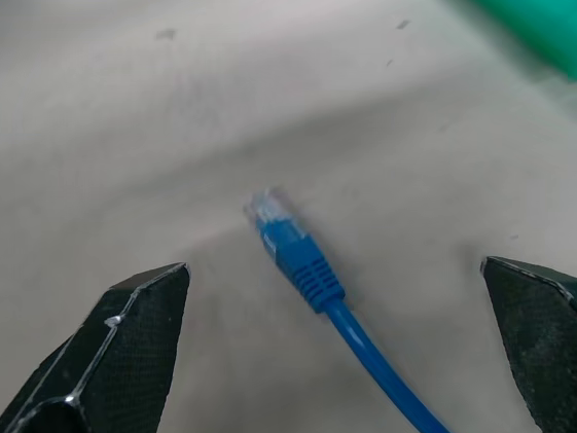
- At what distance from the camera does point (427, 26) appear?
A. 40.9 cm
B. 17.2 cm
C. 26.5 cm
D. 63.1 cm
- B
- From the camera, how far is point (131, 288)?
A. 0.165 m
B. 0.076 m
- B
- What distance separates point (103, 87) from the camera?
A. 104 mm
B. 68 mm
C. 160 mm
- C
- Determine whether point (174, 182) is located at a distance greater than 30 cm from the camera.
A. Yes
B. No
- B
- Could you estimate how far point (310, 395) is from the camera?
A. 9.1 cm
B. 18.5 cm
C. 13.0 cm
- A
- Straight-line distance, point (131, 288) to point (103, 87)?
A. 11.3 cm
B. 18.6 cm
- A
